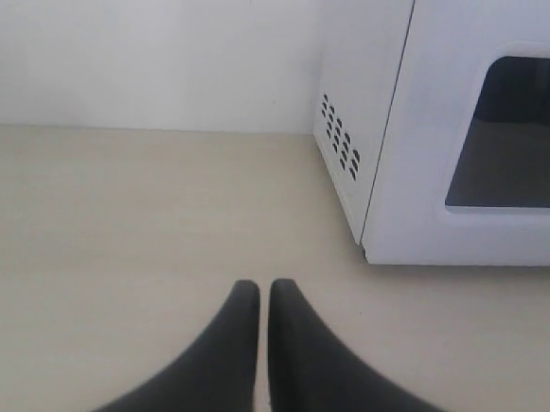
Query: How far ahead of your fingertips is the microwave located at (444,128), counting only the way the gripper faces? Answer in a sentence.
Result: Counting only the direction the gripper points, the microwave is ahead of the jaw tips by 23.6 centimetres.
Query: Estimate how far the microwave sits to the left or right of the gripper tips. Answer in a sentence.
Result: For the fingers to line up with the microwave, the hand should shift 12.5 centimetres to the right.
